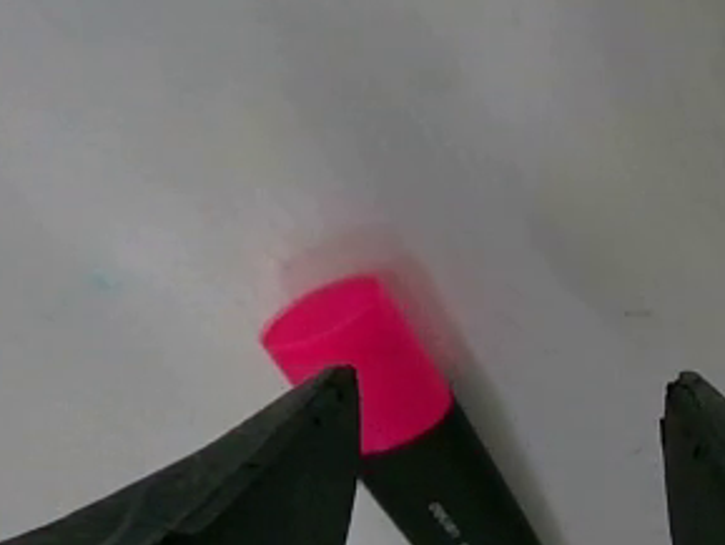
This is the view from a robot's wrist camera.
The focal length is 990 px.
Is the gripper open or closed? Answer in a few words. It is open.
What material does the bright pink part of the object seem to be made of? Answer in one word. Plastic
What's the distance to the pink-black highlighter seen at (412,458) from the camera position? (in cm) Around 20.5 centimetres.
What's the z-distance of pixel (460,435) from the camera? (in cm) Around 20.7 centimetres.
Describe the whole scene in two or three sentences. A highlighter with a bright pink end and a black body lies on a pale, greyish-white surface. Two dark gripper fingers reach in from the bottom of the view, and the left one overlaps part of the highlighter. The surface is otherwise mostly bare, with a few faint marks.
